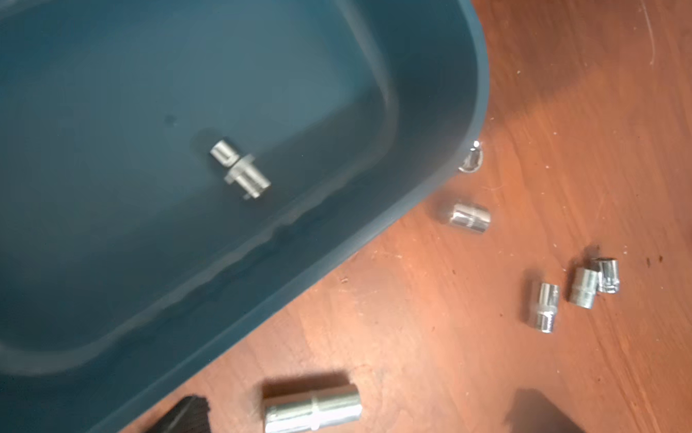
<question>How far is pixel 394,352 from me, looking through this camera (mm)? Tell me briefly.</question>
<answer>Looks like 204 mm.</answer>
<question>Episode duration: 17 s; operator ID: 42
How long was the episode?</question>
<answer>17 s</answer>
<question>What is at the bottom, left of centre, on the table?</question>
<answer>a shiny metal cylinder</answer>
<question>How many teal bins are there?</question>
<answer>There is one teal bin.</answer>
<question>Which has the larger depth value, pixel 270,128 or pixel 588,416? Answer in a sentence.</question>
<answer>I think pixel 588,416.</answer>
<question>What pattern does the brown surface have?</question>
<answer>It has a wood grain pattern.</answer>
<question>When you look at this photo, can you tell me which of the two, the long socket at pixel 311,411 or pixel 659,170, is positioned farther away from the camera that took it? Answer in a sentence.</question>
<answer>The farther one is pixel 659,170.</answer>
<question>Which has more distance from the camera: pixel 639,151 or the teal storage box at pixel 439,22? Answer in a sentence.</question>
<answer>My answer is pixel 639,151.</answer>
